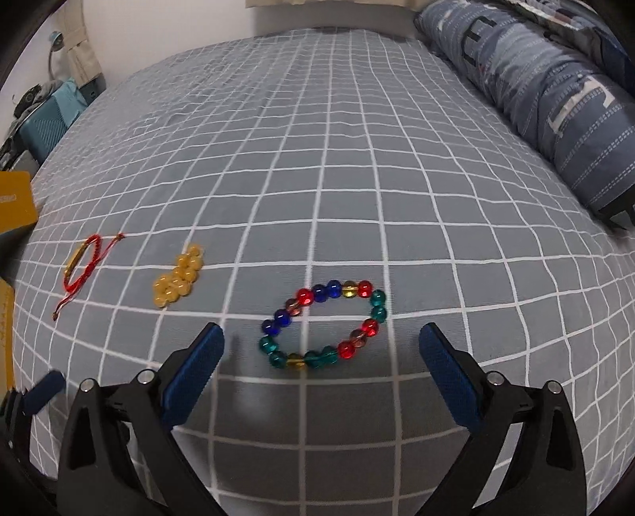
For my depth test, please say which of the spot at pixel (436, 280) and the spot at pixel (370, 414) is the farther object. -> the spot at pixel (436, 280)
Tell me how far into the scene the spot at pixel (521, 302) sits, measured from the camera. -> 0.133 m
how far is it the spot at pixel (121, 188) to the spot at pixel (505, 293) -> 0.422 m
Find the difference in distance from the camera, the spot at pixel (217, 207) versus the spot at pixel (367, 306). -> 0.051 m
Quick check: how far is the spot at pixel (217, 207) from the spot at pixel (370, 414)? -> 0.191 m
